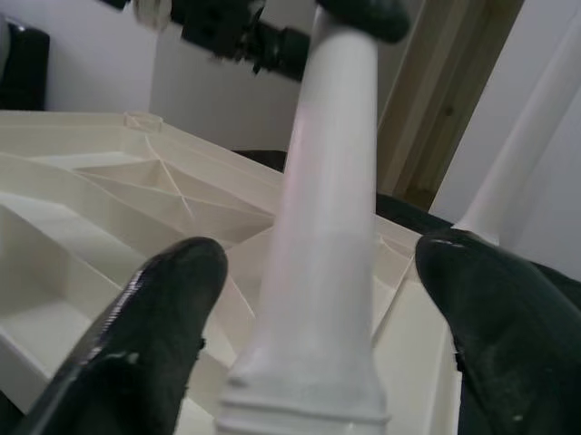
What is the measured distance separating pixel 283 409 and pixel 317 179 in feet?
0.242

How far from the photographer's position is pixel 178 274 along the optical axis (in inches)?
3.00

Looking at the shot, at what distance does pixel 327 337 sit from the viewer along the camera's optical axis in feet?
0.294

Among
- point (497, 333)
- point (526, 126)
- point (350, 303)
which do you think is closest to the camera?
point (497, 333)

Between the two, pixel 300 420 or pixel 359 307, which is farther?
pixel 359 307

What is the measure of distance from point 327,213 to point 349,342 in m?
0.041

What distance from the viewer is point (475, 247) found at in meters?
0.081

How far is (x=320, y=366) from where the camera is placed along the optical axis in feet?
0.272

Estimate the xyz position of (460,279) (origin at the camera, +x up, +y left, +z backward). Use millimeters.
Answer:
(-15, -37, -82)

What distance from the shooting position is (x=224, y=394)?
8.0cm

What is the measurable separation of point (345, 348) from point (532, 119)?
556 mm

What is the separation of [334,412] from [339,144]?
3.56 inches

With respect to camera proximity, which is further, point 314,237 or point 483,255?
point 314,237

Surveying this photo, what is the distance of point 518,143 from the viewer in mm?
523

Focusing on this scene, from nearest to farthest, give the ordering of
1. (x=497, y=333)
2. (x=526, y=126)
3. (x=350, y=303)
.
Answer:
1. (x=497, y=333)
2. (x=350, y=303)
3. (x=526, y=126)

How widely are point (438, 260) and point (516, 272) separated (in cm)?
2.1

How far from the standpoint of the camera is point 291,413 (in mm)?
74

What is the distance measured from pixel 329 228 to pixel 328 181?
2.0cm

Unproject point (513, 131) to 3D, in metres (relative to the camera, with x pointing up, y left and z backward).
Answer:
(0.120, -0.318, -0.530)

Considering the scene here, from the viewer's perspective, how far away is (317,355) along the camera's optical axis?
0.085 meters

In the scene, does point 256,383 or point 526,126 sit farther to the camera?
point 526,126

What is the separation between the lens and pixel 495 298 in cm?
7.1

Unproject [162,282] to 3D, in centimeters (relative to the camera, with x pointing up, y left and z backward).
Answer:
(-1.3, 2.6, -7.1)
